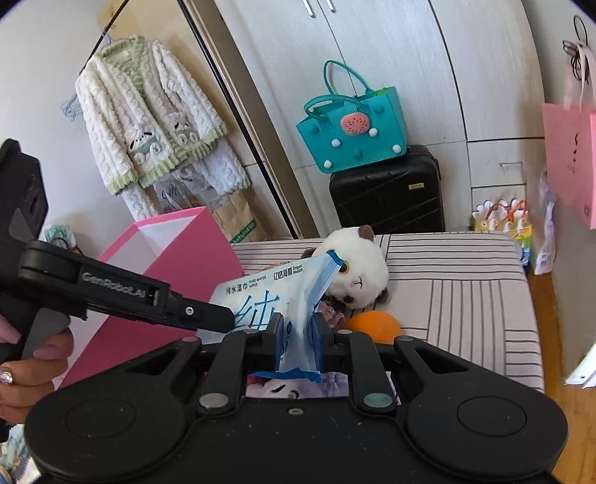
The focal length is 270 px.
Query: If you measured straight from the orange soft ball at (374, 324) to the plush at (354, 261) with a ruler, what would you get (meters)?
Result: 0.055
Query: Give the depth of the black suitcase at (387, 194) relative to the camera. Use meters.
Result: 0.801
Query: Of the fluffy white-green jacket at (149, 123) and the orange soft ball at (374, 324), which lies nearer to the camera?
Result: orange soft ball
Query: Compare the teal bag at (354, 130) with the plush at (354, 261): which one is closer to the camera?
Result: plush
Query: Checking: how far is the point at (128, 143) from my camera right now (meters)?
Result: 0.848
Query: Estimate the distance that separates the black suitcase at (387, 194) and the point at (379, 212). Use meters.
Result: 0.071
